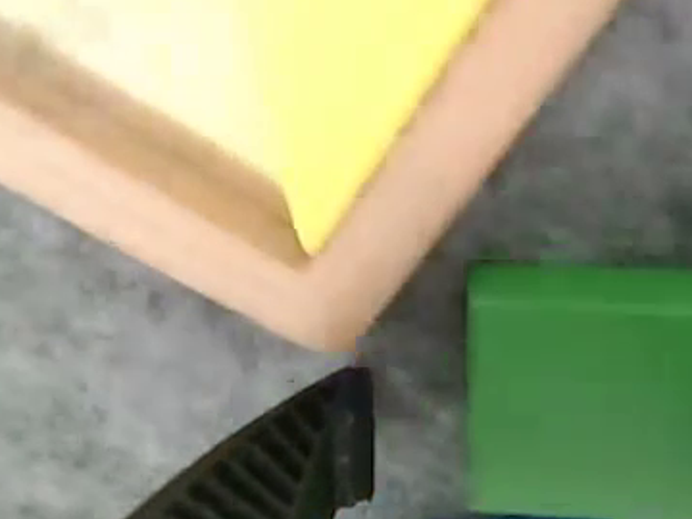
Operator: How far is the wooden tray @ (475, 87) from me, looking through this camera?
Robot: The depth is 0.086 metres.
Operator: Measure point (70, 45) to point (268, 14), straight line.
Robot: Straight line: 0.024 metres.
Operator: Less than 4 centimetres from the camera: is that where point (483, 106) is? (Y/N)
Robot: N
